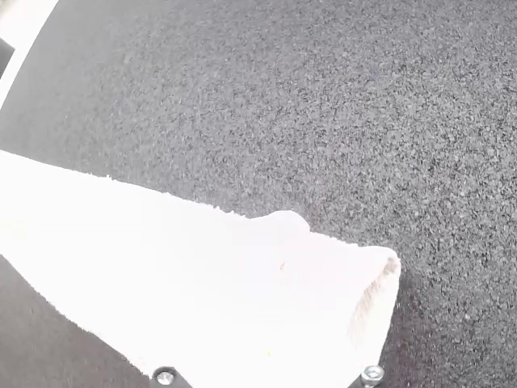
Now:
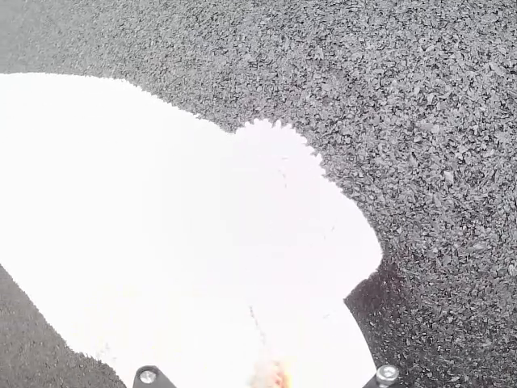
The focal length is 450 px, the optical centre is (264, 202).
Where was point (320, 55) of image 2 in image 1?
[290, 189]
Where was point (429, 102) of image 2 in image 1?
[351, 215]
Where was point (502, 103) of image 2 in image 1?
[395, 210]
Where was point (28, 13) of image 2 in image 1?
[71, 129]
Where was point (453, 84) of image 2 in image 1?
[366, 202]
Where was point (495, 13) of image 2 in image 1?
[397, 148]
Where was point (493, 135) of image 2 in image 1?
[388, 231]
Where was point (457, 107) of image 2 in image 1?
[367, 216]
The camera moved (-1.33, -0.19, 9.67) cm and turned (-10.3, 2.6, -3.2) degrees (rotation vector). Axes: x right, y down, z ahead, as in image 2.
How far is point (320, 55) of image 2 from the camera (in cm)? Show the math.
Match in image 1: (290, 189)
Lens distortion: too large to triangulate
Depth by eye ≈ 13.5 cm
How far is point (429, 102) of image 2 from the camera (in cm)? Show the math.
Match in image 1: (351, 215)
Lens distortion: too large to triangulate
Depth by eye ≈ 11.4 cm
